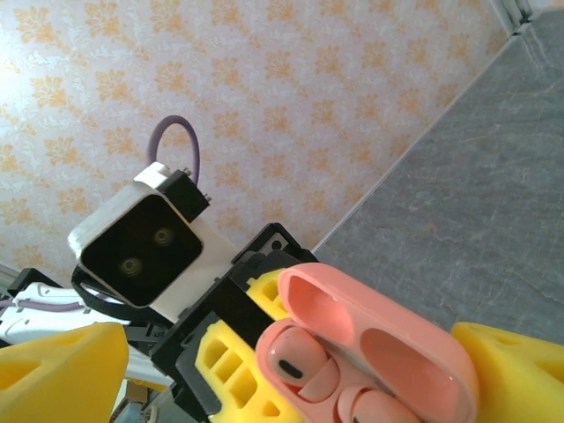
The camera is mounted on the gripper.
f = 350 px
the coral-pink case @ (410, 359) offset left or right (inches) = 1.2 to the right
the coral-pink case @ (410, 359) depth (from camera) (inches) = 3.2
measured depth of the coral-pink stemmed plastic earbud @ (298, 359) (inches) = 3.6
